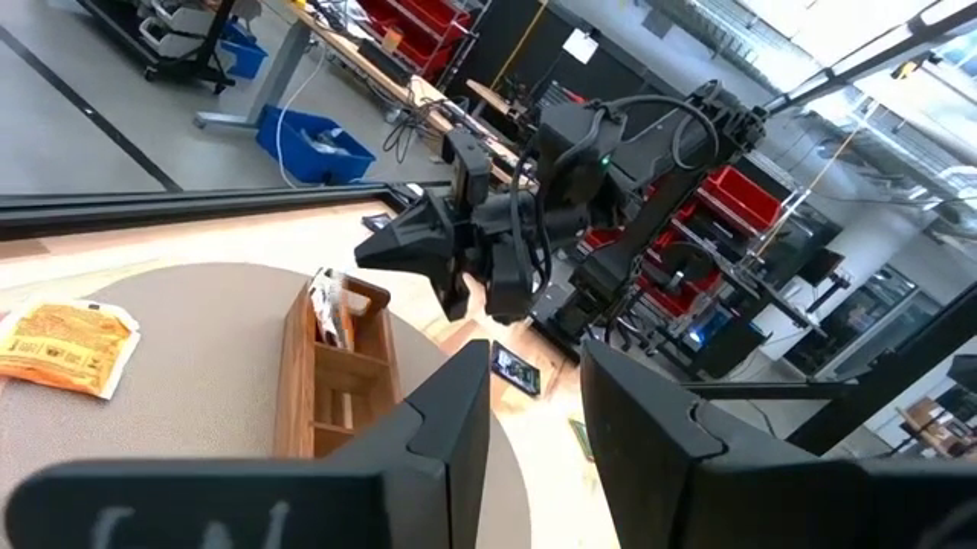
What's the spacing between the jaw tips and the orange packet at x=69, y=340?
325 mm

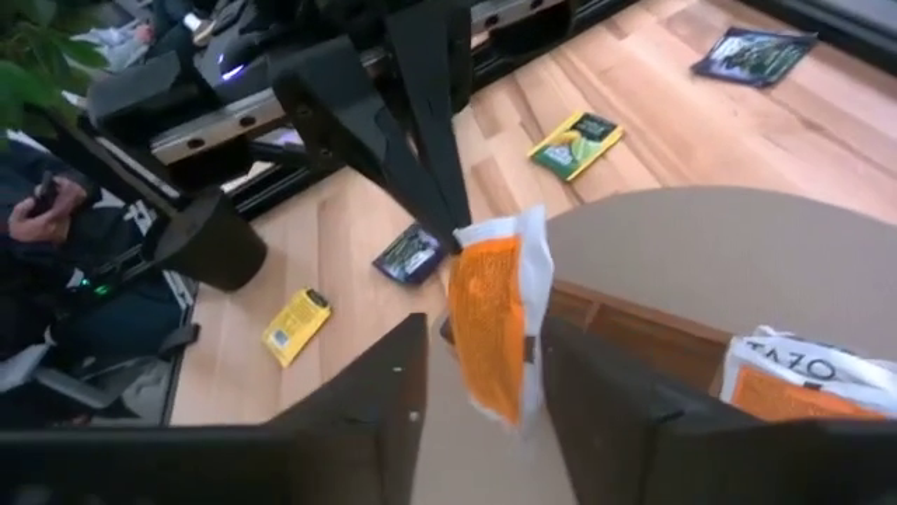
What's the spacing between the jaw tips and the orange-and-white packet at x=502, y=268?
16 mm

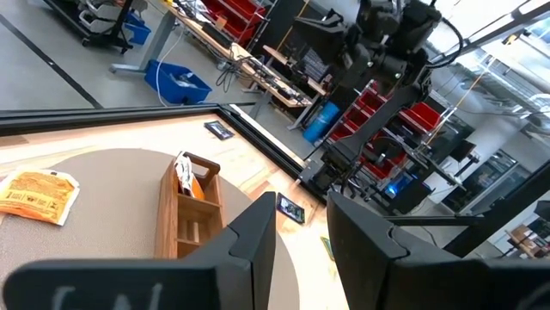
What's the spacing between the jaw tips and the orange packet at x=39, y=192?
326 mm

